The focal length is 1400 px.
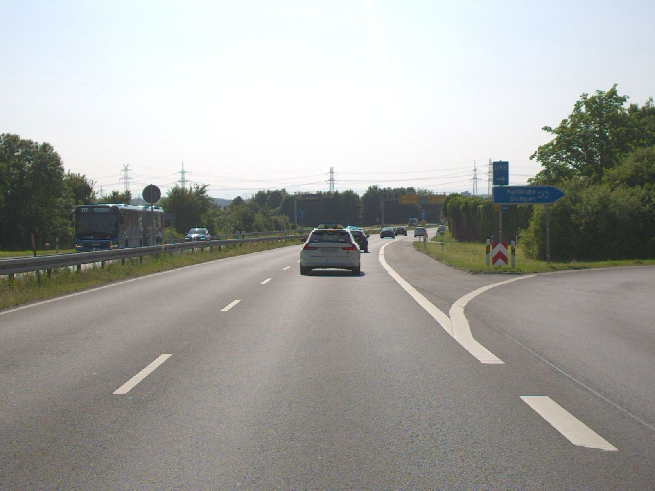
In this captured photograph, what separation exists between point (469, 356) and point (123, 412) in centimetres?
587

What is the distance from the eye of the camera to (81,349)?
1709 cm

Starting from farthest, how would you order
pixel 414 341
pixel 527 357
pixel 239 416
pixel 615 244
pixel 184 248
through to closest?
pixel 615 244, pixel 184 248, pixel 414 341, pixel 527 357, pixel 239 416

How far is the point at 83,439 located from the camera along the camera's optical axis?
32.8 ft

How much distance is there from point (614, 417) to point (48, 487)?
16.8ft

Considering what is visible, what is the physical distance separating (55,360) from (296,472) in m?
7.29

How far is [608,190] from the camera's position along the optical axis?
6401 cm

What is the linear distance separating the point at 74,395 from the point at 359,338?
7084 mm

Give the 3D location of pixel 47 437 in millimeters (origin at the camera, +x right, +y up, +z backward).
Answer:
(-2011, -1366, -10083)

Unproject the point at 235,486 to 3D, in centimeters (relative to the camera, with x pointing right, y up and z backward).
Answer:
(-54, -140, -824)

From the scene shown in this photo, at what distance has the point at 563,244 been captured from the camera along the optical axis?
64970 mm

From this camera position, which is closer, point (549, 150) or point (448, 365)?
point (448, 365)

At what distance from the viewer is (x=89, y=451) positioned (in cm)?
941

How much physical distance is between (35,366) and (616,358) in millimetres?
6688

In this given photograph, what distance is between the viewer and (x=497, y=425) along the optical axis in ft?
35.5

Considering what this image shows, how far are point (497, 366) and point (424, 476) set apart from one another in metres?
6.81

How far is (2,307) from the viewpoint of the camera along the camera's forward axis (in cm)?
2508

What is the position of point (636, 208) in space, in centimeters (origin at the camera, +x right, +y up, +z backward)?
(1395, 167, -6316)

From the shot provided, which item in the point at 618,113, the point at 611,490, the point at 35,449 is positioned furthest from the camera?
the point at 618,113

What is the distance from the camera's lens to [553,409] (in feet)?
38.4

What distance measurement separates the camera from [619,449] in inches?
378

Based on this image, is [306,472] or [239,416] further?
[239,416]

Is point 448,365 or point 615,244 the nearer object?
point 448,365
